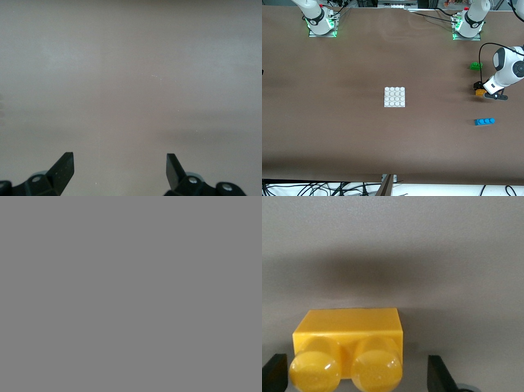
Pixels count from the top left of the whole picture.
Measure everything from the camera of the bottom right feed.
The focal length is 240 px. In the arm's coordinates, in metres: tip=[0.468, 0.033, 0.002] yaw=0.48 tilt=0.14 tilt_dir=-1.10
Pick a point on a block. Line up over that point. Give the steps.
Block: pixel (347, 351)
Going straight down, the gripper lands at: (359, 352)
Offset right in the image ≈ -0.005 m
Offset up in the image ≈ 0.020 m
Image right, in the arm's axes = (cos(yaw), sin(yaw)) = (cos(0.48), sin(0.48)) = (0.887, 0.462)
Image up, in the arm's axes = (-sin(yaw), cos(yaw)) = (-0.462, 0.887)
Move = offset right * image right + offset up * image up = -0.005 * (0.887, 0.462) + 0.020 * (-0.462, 0.887) = (-0.014, 0.015) m
Goal = tip + move = (0.468, 0.033) + (-0.014, 0.015) = (0.454, 0.048) m
Distance to move = sqrt((-0.014)^2 + 0.015^2) = 0.021 m
Already lined up (within 0.02 m)? 0.021 >= 0.02, so no
